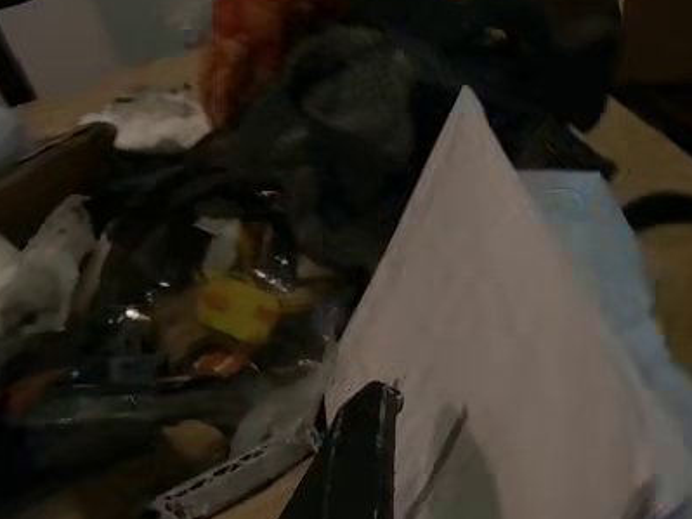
Input: Measure how far pixel 451,330 and pixel 455,44 are from each other. Give it in inches. Leave out the unit.
Output: 5.3
Input: Which sits closer to the camera, pixel 228,464 or pixel 451,330, in this frame?
Output: pixel 451,330
Input: Tell me which of pixel 54,377 and pixel 564,315 sits nearer to the lens.
Output: pixel 564,315
